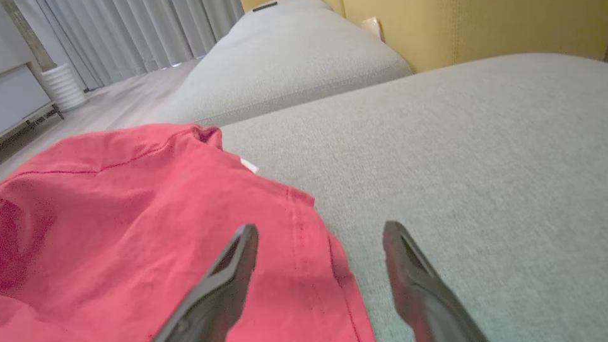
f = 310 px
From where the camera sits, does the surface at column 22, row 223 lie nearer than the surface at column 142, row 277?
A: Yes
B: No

B

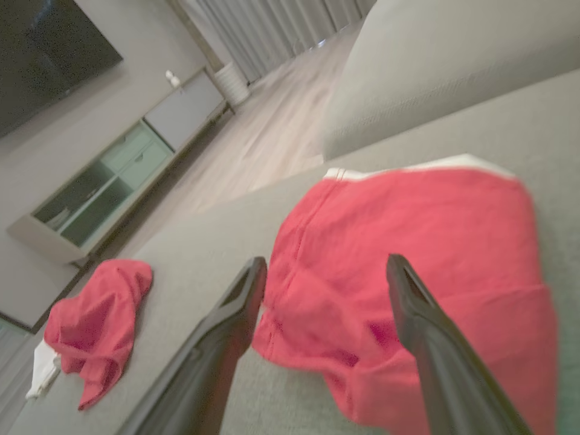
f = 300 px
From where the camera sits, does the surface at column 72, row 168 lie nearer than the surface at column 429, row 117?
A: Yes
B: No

B

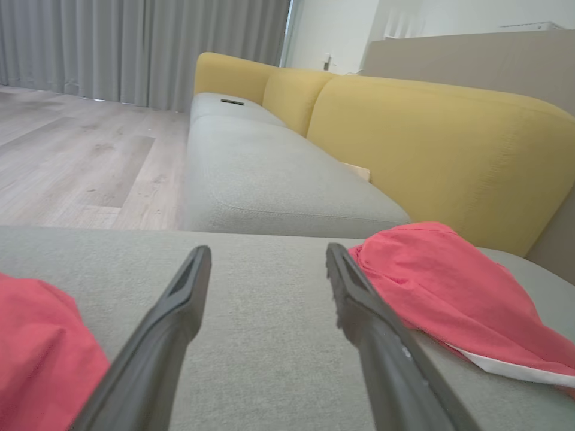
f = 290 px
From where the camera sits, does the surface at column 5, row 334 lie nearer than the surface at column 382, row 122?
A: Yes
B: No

A

